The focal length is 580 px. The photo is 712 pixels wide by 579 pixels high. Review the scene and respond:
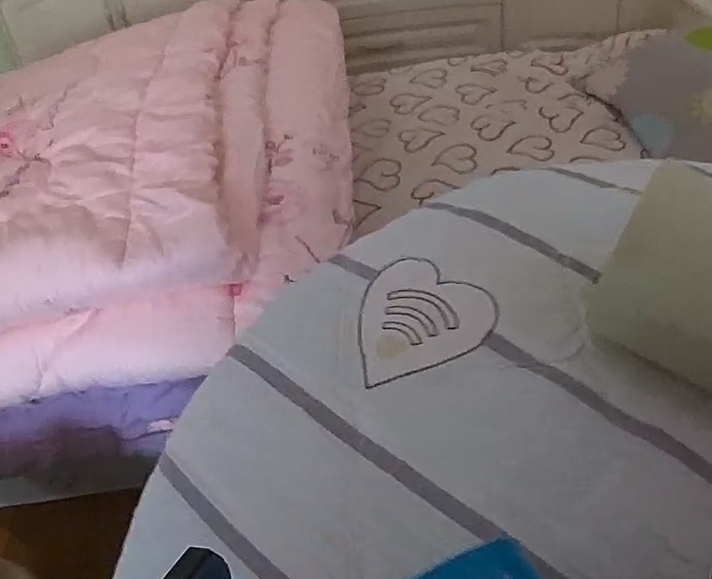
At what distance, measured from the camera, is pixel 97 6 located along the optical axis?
1.521 meters

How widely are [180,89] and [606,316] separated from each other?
84.6 centimetres

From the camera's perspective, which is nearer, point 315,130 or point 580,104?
point 315,130

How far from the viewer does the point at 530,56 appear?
50.74 inches

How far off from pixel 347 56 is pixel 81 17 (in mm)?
871

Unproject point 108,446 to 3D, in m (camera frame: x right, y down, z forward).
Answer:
(-0.378, 0.215, 0.788)

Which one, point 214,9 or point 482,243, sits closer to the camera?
point 482,243

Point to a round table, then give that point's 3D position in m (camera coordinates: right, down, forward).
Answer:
[312, 482], at (-0.017, 0.069, 0.202)

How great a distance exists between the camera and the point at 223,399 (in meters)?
0.237

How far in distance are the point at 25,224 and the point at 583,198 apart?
666mm

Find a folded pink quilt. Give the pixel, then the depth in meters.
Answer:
[105, 247], 0.629 meters

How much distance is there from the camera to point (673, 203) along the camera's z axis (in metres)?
0.172

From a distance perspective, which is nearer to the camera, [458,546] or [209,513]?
[458,546]

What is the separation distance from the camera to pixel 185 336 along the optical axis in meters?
0.654

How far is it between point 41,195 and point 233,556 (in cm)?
70.0

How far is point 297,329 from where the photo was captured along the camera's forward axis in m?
0.255

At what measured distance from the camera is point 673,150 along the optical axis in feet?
2.923

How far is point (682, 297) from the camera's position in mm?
169

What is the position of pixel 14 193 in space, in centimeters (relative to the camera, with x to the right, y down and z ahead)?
(-50.8, -15.9, 74.2)
